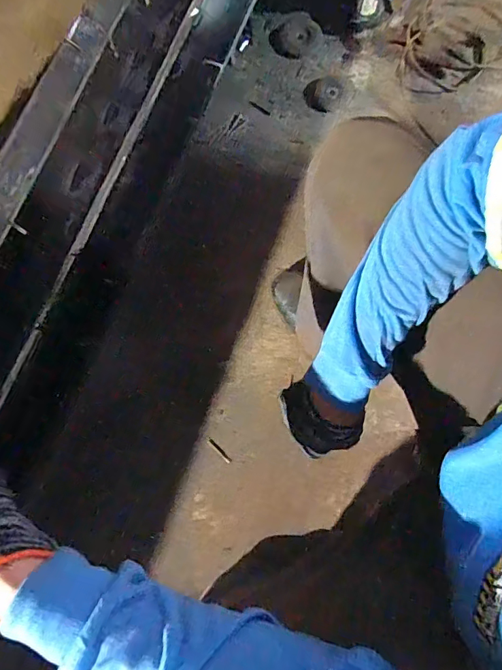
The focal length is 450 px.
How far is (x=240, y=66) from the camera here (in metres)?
1.005

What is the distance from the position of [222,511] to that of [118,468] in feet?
0.649

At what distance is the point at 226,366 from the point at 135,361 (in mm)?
166

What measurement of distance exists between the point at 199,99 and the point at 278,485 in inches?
29.07

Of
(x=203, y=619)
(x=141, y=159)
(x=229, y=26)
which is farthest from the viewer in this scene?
(x=229, y=26)

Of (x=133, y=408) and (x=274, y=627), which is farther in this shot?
(x=133, y=408)

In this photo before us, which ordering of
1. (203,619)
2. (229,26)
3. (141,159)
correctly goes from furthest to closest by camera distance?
(229,26) > (141,159) > (203,619)

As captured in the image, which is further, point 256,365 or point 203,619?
point 256,365

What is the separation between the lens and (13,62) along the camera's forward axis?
1.153 metres

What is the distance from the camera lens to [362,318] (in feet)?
1.317

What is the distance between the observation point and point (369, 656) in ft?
1.011

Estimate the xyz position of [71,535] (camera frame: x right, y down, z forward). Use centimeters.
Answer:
(-29.4, 33.0, 75.8)

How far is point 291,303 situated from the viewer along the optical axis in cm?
80.0

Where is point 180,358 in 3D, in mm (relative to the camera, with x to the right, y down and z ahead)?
(-129, 44, 845)

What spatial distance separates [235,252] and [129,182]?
0.739 feet

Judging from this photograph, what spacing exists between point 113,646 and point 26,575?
0.072 meters

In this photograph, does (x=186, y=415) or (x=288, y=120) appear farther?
(x=288, y=120)

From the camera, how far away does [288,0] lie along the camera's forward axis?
3.218 feet

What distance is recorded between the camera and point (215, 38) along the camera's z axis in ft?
3.039

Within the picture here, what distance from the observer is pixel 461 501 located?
350mm

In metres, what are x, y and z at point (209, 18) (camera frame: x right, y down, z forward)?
(-0.080, -0.625, 0.895)

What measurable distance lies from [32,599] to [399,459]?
51.2 centimetres

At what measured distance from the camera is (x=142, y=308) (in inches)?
32.17
